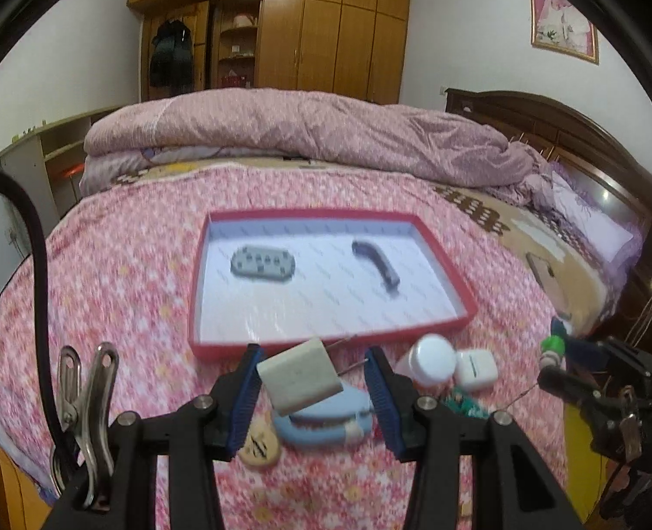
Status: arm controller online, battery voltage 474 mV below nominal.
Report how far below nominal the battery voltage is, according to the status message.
474 mV
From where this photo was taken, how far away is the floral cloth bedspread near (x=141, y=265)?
25.0 cm.
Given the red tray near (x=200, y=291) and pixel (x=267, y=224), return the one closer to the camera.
The red tray near (x=200, y=291).
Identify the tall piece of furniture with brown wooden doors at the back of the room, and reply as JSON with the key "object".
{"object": "wardrobe"}
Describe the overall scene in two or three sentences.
A gripper reaches over a bed in a bedroom, holding a pale block-shaped object between its jaws. A tray and several small items rest on the patterned bedding. Wooden cupboards and white walls are visible in the background.
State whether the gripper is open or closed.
The gripper is partly open, with its jaws around a pale block-shaped object.
